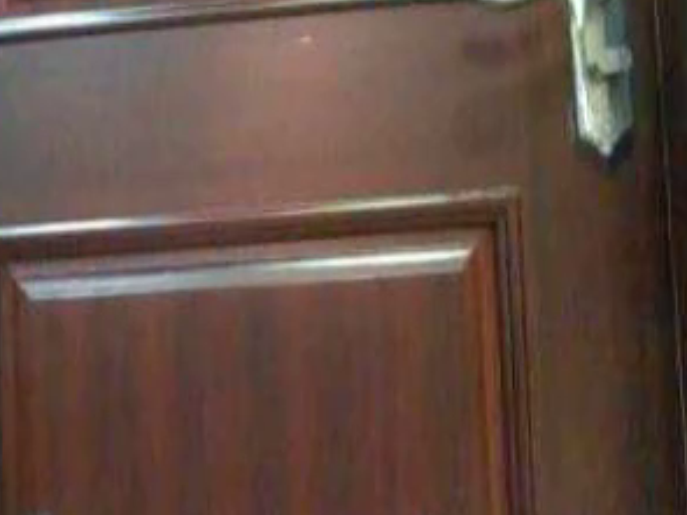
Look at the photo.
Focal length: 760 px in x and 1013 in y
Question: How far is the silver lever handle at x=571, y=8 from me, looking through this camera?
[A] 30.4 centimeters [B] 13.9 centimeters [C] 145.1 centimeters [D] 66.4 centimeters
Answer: D

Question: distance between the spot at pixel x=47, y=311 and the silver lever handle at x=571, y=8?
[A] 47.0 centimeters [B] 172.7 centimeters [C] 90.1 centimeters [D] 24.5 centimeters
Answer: A

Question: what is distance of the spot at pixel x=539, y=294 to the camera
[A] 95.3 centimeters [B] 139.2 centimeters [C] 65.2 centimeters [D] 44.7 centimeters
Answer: C

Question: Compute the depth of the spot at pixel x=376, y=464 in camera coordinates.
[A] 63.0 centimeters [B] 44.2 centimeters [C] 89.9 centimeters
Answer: A

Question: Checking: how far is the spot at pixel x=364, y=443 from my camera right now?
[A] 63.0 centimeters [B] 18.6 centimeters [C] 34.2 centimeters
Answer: A

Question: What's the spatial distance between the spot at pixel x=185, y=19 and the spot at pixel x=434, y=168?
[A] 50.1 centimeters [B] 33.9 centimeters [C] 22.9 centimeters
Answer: C

